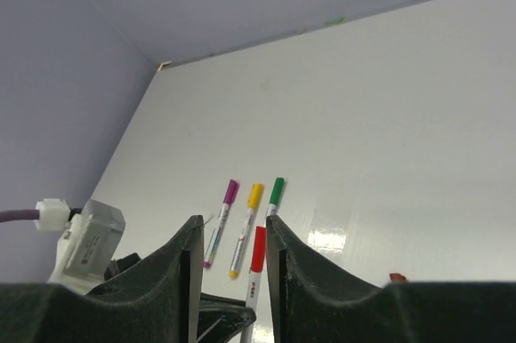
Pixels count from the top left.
- the magenta-capped pen at x=234, y=186 forward distance from tips along the tool axis: 26 centimeters
- side offset from the jaws to the yellow-capped pen at x=255, y=194: Right: 3 centimeters
- camera range to the yellow-capped pen at x=255, y=194: 51 centimeters
